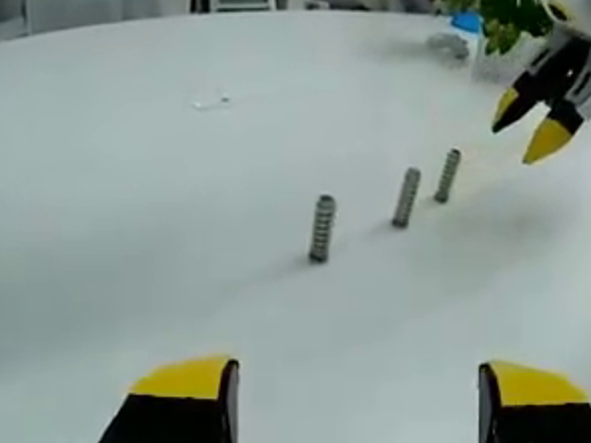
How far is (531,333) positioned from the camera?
0.934 ft

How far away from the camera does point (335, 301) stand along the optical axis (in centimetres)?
30.8

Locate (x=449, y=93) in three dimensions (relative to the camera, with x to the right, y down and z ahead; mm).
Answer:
(281, -235, 717)

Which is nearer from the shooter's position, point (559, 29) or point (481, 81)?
point (559, 29)

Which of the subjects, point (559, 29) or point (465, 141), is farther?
point (465, 141)

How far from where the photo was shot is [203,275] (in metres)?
0.32

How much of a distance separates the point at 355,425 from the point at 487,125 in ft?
1.78

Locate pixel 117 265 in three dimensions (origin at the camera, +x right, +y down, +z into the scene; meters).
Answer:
(-0.141, 0.037, 0.314)

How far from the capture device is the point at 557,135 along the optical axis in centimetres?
31.9

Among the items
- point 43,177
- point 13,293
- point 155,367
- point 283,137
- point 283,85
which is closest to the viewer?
point 155,367

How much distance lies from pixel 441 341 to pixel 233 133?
34.3cm

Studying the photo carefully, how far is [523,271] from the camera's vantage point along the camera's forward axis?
0.34 meters

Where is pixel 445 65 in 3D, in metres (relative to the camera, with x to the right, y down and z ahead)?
(0.338, -0.356, 0.876)

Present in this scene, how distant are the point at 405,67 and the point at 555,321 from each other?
67.2 cm

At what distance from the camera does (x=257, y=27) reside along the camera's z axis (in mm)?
985

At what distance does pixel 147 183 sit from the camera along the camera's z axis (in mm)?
404

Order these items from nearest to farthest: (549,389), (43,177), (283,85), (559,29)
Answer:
(549,389) → (559,29) → (43,177) → (283,85)

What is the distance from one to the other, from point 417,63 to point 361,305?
2.367 ft

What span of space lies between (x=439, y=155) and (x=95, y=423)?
0.47 metres

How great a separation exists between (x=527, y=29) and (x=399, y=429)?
85.8 centimetres

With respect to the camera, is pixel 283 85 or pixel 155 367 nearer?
pixel 155 367

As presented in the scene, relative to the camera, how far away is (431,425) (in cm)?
22.8

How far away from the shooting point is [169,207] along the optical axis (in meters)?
0.38
